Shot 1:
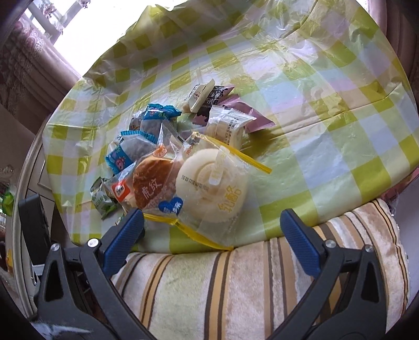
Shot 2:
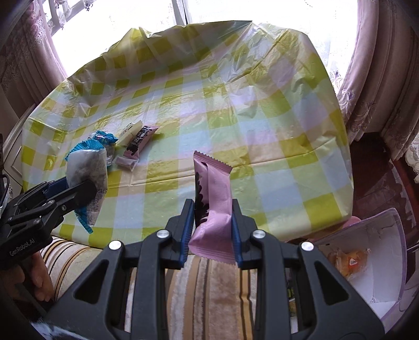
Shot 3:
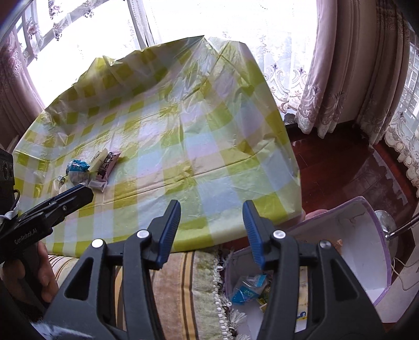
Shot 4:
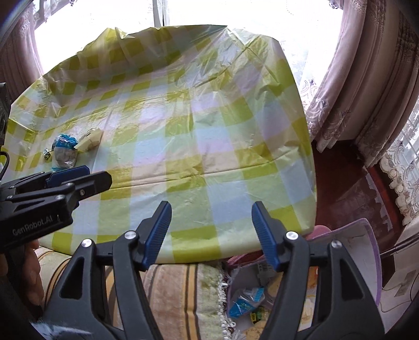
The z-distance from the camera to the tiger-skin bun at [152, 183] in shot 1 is 16.9 cm.
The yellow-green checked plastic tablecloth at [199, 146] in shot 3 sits 31.3 cm from the camera.
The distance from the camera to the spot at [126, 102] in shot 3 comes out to 51.9 cm.
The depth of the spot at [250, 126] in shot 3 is 28.4 cm.
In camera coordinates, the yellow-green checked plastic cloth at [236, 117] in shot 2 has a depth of 29.8 cm.
